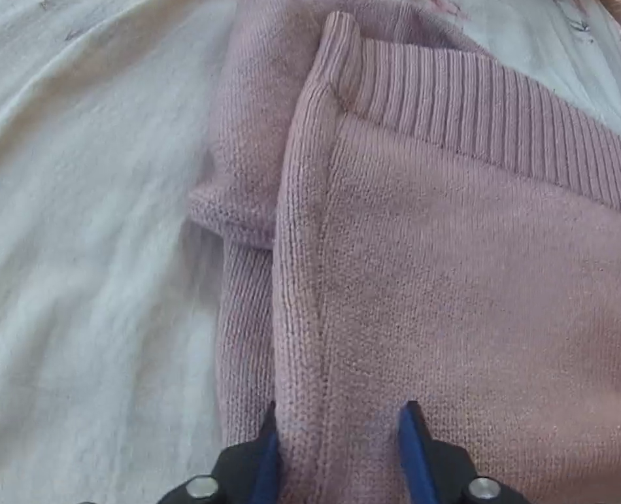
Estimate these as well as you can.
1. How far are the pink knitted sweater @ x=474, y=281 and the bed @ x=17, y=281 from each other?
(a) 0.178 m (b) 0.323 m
(a)
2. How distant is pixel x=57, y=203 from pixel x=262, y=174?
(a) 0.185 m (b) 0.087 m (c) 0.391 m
(b)
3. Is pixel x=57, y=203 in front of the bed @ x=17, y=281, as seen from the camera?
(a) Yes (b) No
(b)
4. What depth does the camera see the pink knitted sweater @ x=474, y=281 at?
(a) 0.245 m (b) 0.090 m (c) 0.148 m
(c)
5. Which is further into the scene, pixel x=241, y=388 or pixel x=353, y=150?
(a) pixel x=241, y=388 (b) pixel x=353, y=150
(b)
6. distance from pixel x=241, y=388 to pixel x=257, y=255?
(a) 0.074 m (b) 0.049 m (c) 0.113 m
(b)
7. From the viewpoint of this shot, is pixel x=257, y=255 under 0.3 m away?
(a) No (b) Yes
(b)
